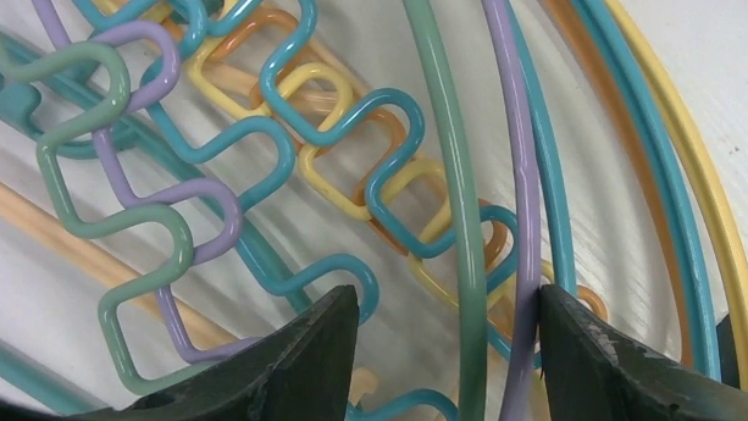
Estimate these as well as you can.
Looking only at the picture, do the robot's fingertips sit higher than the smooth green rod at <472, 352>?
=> yes
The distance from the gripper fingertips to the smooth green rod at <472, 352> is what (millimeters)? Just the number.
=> 19
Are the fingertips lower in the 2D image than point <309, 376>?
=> no
